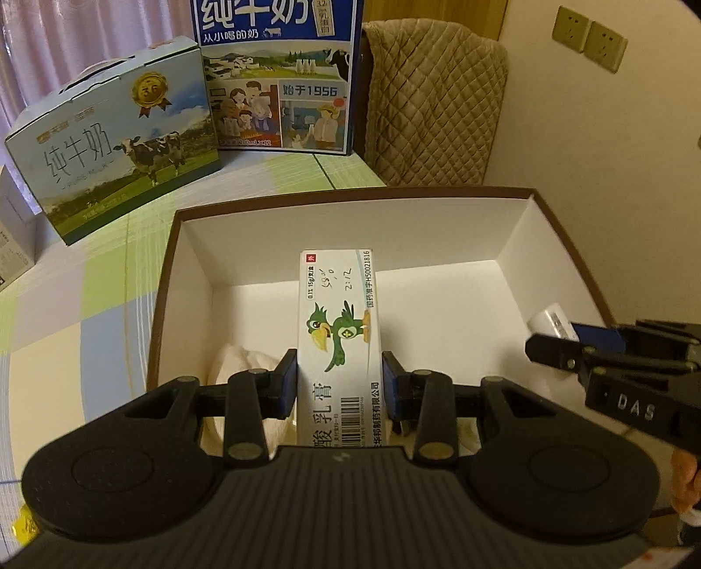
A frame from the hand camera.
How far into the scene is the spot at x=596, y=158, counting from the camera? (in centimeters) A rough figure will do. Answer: Depth: 50 centimeters.
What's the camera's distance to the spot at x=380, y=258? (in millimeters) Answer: Maybe 335 millimeters.
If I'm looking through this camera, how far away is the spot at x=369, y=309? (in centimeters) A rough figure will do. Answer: 15 centimeters, roughly.
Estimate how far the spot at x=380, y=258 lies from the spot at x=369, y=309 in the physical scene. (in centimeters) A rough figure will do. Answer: Close to 19 centimeters.
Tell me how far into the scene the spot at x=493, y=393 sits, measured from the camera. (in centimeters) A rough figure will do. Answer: That's 8 centimeters.
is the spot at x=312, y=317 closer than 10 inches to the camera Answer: Yes.
